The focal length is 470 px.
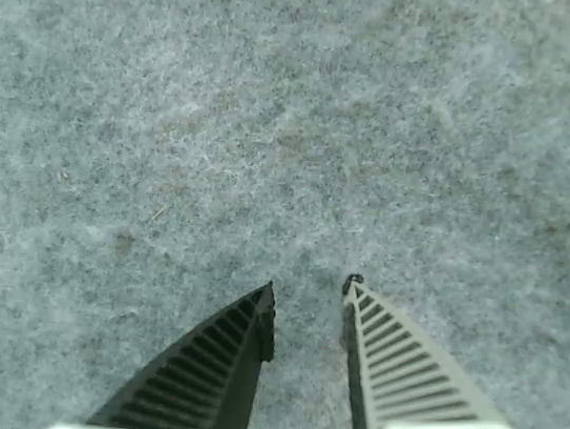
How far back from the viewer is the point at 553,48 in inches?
5.00

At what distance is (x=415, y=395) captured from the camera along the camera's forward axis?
79 millimetres

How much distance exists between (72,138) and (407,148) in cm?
9.7

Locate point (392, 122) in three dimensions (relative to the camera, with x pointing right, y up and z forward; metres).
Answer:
(0.029, 0.025, 0.131)

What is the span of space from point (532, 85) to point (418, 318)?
69 millimetres

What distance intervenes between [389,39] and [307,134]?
0.035 metres

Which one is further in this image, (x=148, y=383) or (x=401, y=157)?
(x=401, y=157)

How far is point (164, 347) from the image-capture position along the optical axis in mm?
131

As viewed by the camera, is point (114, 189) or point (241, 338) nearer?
point (241, 338)

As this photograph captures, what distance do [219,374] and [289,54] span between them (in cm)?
8.9

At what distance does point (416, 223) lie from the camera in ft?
0.418

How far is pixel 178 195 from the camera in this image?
5.34 inches

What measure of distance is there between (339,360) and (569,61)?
0.327ft

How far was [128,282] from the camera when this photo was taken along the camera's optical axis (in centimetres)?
13.4

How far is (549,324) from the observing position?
0.121 metres

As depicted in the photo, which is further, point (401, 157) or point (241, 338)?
point (401, 157)

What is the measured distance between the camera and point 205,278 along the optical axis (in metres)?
0.132

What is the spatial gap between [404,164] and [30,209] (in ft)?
0.355

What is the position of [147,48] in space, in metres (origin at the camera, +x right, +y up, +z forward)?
(-0.040, 0.049, 0.141)

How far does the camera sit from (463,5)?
13.1 cm

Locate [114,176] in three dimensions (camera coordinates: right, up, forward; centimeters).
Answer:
(-4.9, 1.1, 13.8)
